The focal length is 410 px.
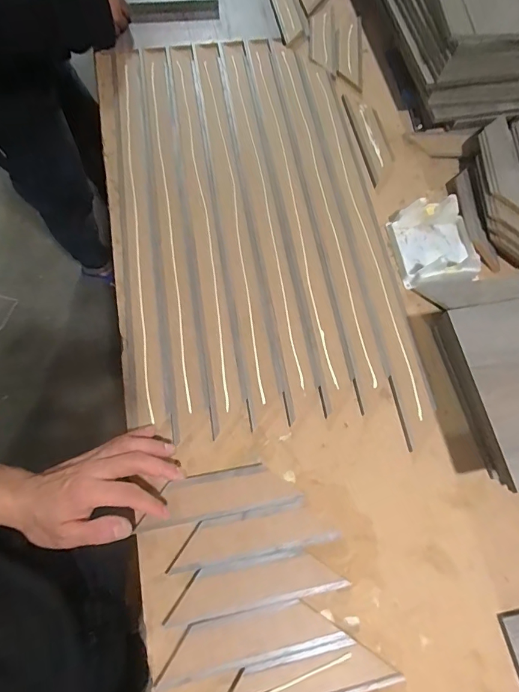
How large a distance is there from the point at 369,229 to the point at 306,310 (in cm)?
16.6

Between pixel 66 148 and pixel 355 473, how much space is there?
1.064 m

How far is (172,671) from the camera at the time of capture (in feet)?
1.296

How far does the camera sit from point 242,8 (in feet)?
2.652

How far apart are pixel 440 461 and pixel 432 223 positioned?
1.060 ft

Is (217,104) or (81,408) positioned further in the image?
(81,408)

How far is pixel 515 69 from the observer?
577 millimetres

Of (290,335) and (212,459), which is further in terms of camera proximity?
(290,335)

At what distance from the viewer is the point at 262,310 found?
21.00 inches

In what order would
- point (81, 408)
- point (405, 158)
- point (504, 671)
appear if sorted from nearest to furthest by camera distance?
1. point (504, 671)
2. point (405, 158)
3. point (81, 408)

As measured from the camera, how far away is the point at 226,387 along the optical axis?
0.500 metres

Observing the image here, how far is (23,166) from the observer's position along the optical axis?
3.641 feet

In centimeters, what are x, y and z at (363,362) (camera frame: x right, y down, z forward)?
(13.2, 2.1, 52.7)

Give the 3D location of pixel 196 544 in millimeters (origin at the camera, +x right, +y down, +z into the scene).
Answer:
(-67, 210, 440)

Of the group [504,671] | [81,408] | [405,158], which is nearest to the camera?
[504,671]

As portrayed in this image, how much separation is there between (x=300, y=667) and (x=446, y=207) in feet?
1.851

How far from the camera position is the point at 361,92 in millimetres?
658

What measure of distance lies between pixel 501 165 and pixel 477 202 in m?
0.058

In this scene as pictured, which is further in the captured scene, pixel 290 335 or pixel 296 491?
pixel 290 335

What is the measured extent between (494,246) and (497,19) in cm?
28.3

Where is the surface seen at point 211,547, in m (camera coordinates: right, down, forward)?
(-0.051, 0.213, 0.438)

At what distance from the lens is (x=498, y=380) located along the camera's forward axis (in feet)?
1.405

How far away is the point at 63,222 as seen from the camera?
1336mm
